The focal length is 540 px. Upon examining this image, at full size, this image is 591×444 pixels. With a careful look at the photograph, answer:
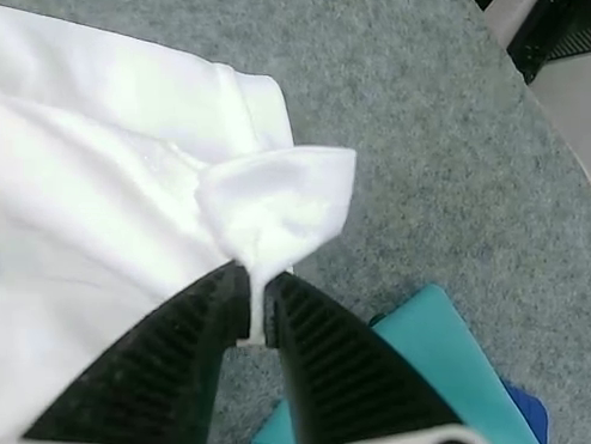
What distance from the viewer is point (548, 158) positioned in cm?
34.8

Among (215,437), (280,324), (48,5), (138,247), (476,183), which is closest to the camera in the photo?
(280,324)

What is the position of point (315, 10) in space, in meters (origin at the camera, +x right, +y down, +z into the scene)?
(0.010, -0.108, 0.275)

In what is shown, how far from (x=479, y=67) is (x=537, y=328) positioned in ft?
0.55

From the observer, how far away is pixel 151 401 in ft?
0.29

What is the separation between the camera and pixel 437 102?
31.0 centimetres

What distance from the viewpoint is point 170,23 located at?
24.6 cm

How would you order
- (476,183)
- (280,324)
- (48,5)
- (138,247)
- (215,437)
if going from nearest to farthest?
1. (280,324)
2. (138,247)
3. (48,5)
4. (215,437)
5. (476,183)

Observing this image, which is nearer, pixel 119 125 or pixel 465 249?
pixel 119 125

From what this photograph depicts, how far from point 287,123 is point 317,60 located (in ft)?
0.16

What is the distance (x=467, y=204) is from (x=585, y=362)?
0.15 metres

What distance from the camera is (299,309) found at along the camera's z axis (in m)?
0.12

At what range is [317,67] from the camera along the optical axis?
277 millimetres

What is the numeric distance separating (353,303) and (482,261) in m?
0.09

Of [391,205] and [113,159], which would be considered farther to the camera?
[391,205]

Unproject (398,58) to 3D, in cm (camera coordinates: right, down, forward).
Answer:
(5.7, -9.0, 29.7)

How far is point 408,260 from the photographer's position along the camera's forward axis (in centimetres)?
30.9

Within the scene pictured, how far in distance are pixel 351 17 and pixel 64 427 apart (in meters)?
0.25

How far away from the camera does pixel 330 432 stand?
0.09 metres

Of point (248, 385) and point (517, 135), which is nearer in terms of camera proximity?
point (248, 385)

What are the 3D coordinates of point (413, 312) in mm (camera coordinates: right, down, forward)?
(61, 47, 286)

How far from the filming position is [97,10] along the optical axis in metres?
0.23

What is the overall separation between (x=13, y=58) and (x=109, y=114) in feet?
0.13
